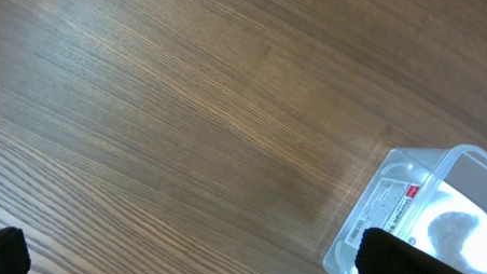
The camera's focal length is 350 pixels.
What distance along the pointing axis separates the jaws from the white label?
[A] 31.4 centimeters
[B] 13.9 centimeters
[C] 20.9 centimeters
[D] 47.2 centimeters
=> [C] 20.9 centimeters
How long is a straight line from the fingertips to the container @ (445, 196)?
[A] 43.4 centimeters
[B] 94.9 centimeters
=> [A] 43.4 centimeters
Relative to my gripper, is the white label on the left or the right?
[A] right
[B] left
=> [A] right
